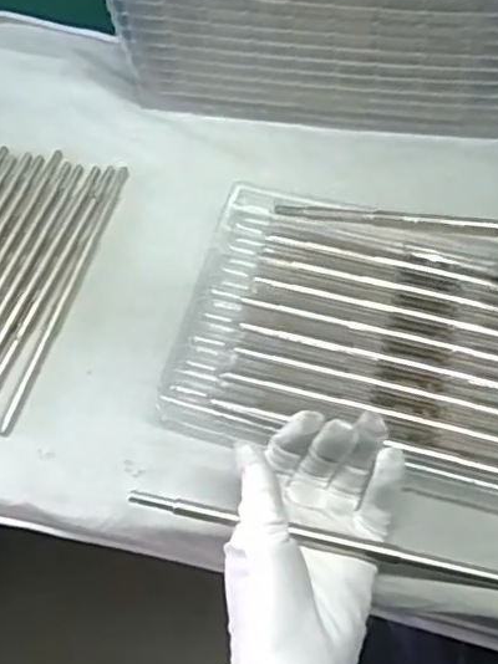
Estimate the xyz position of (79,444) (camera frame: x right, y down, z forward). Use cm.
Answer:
(-10.2, 6.8, 41.5)

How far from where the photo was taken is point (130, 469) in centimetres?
40.5

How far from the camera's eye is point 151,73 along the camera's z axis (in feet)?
1.696

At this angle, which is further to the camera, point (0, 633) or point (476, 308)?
point (0, 633)

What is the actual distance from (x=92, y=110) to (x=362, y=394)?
0.310 meters

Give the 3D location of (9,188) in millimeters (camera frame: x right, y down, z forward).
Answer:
(-175, -105, 510)

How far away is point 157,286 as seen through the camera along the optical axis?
46.4 cm

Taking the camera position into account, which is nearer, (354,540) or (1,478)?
(354,540)

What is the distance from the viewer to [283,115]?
0.530m

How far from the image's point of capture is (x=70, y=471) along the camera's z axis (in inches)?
15.98

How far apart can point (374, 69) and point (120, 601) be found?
0.797 meters

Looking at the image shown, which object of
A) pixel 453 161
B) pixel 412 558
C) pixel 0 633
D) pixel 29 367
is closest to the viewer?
pixel 412 558

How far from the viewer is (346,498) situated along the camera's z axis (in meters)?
0.373

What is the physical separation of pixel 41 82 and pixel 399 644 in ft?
1.628

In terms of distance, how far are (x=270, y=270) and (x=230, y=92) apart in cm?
15.7

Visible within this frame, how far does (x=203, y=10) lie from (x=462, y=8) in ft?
0.541

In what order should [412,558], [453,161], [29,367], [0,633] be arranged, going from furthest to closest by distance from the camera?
1. [0,633]
2. [453,161]
3. [29,367]
4. [412,558]

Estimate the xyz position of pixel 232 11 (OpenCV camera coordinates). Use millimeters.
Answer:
(-11, -210, 461)

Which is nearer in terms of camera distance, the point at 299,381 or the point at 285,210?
the point at 299,381

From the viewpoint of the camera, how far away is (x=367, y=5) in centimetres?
44.0

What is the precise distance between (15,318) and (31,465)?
10.3 cm

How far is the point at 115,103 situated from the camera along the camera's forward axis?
0.540 meters

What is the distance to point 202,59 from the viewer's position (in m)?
0.504
